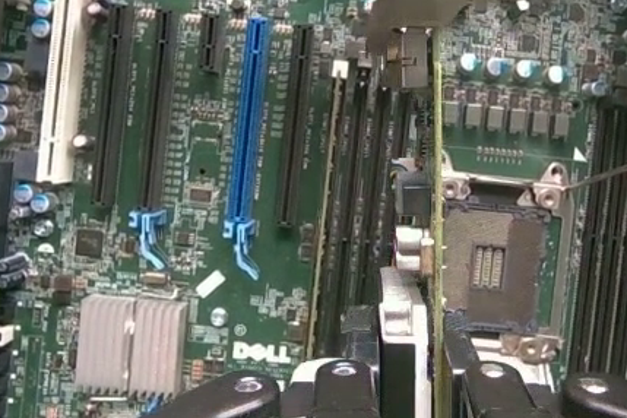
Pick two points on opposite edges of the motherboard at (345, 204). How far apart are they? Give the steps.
Real size ≈ 26.1 cm
Endpoints: (15, 192), (592, 213)
Size in the image = √((592 − 15)² + (213 − 192)²) = 577 px
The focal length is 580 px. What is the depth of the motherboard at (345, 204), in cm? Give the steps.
Distance from the camera = focal length × real size / size in the image = 580 × 26.1 / 577 = 26.2 cm
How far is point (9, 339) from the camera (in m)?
0.254
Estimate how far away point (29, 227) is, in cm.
25.7
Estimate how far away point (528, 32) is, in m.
0.269
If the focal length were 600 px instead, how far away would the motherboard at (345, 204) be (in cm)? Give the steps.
Distance from the camera = focal length × real size / size in the image = 600 × 26.1 / 577 = 27.1 cm
